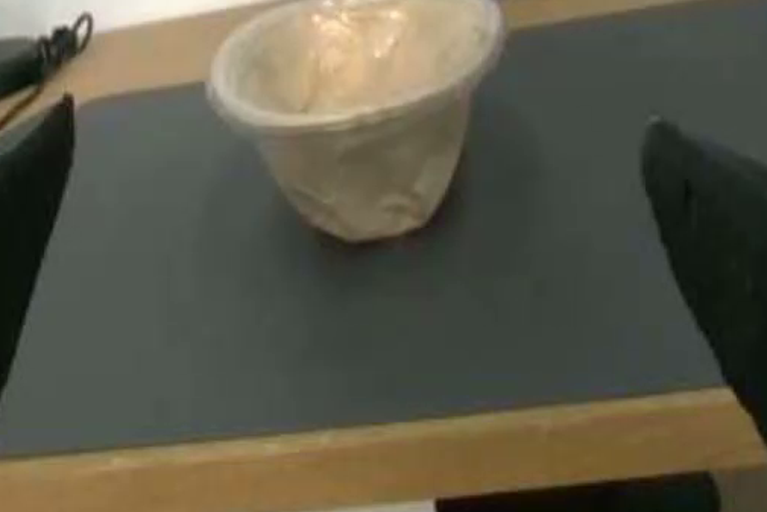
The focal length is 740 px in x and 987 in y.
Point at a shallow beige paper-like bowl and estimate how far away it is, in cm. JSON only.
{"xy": [353, 114], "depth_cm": 29.5}
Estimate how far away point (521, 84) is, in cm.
50.3
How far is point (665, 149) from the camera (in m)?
0.118
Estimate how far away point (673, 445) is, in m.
0.259
